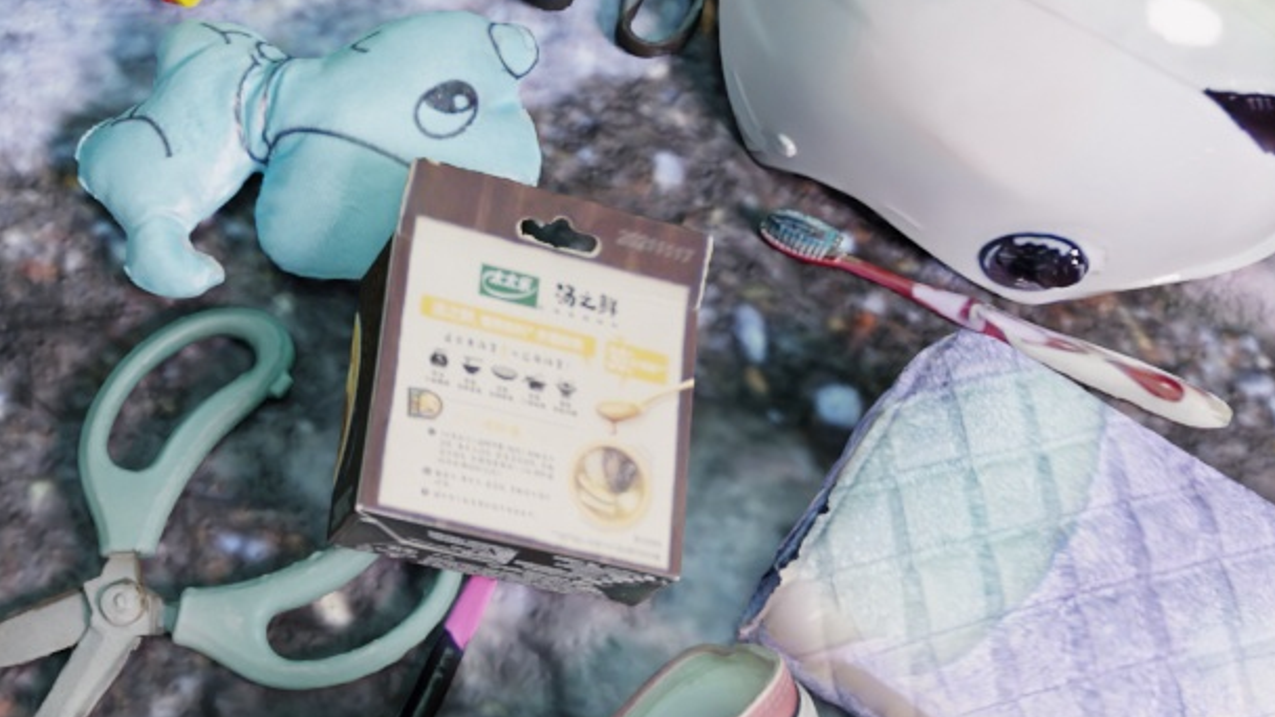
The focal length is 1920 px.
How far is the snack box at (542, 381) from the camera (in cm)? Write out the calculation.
Edge pixels: (562, 194), (494, 577)
Real size ~ 13.2 cm
Apparent size = sqrt((562 - 494)**2 + (577 - 194)**2) = 389 px
Distance = focal length * real size / apparent size = 1920 * 13.2 / 389 = 65.2 cm
